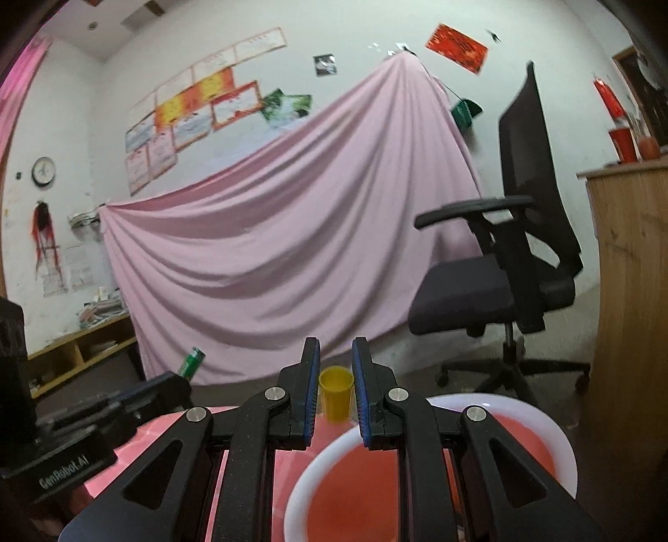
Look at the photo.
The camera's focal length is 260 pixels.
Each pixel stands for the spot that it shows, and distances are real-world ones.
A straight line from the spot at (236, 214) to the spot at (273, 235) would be 20 cm long.
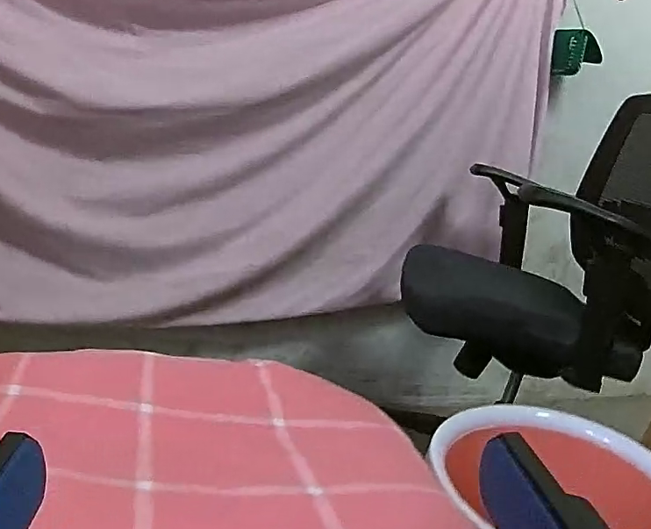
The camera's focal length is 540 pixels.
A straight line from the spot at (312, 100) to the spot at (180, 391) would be 87 cm long.
